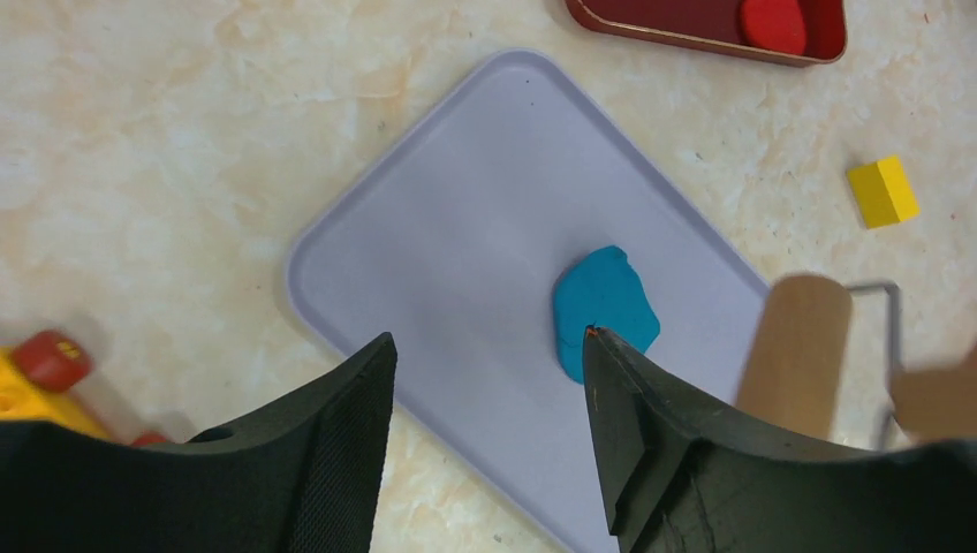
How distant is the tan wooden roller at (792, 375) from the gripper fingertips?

About 0.111 metres from the tan wooden roller at (792, 375).

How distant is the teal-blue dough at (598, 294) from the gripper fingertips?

About 0.164 metres from the teal-blue dough at (598, 294).

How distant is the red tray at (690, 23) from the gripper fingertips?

About 0.334 metres from the red tray at (690, 23).

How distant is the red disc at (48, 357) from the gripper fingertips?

About 0.207 metres from the red disc at (48, 357).

